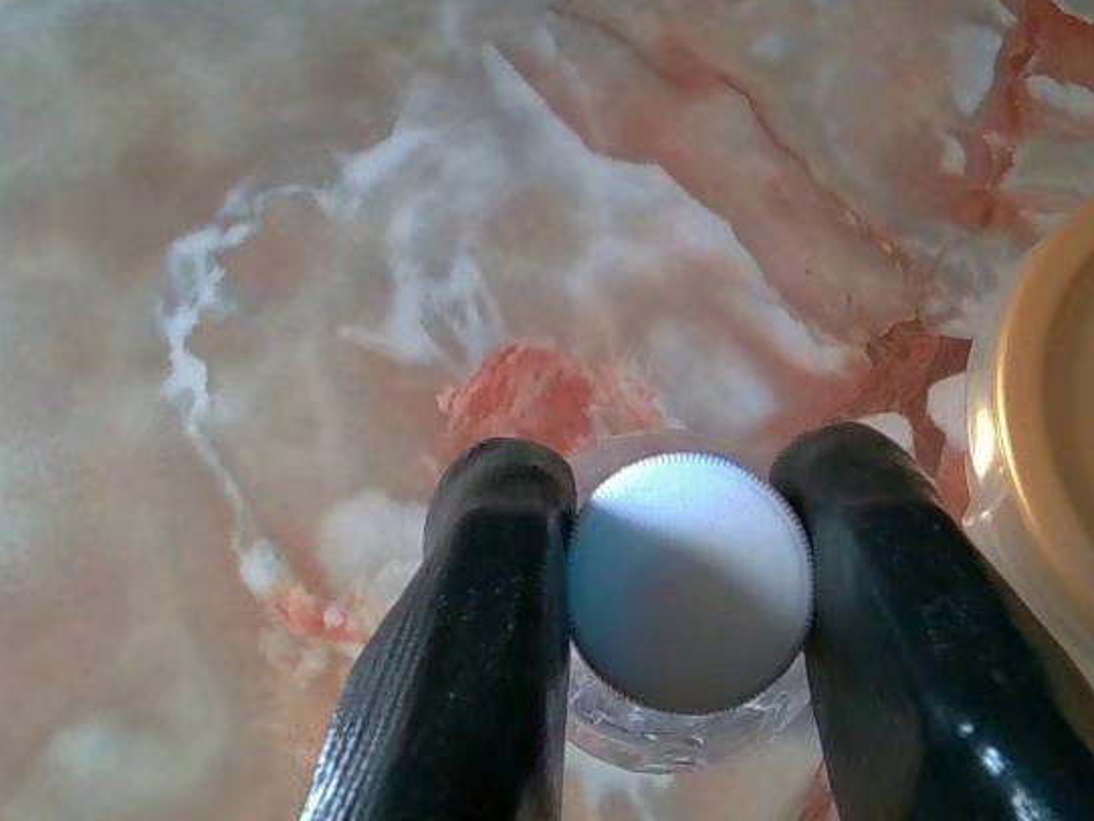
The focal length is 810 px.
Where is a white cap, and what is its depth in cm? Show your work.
Pixel: (689, 575)
Edge pixels: (689, 454), (689, 713)
Size in pixels = 713 - 454 = 259 px
True size ≈ 2.7 cm
Depth = focal length * true size / size in pixels = 810 * 2.7 / 259 = 8.4 cm
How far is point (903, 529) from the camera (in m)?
0.074
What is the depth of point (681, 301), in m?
0.243
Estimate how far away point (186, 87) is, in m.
0.257
